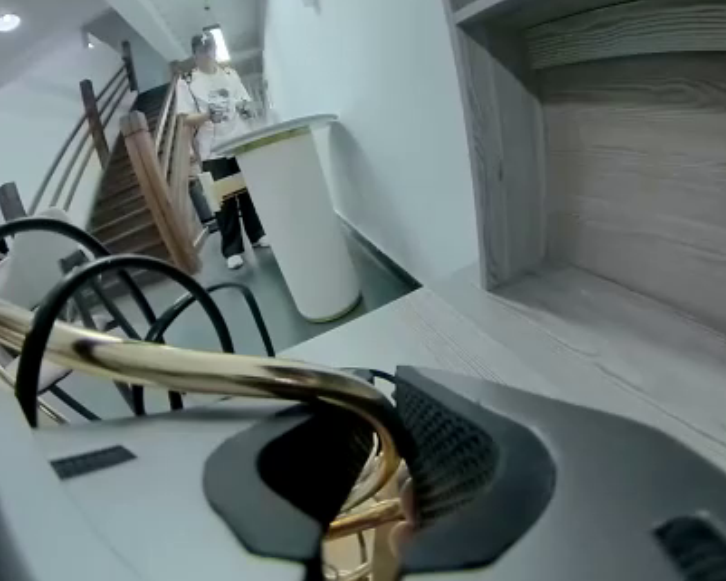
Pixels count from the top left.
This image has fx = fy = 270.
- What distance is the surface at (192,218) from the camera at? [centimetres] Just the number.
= 269.6
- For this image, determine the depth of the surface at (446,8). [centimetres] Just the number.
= 17.5
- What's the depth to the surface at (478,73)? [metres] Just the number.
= 0.214
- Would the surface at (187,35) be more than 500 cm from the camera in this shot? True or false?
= False
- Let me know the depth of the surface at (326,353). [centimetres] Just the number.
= 34.5
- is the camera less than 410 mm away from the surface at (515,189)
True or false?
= True
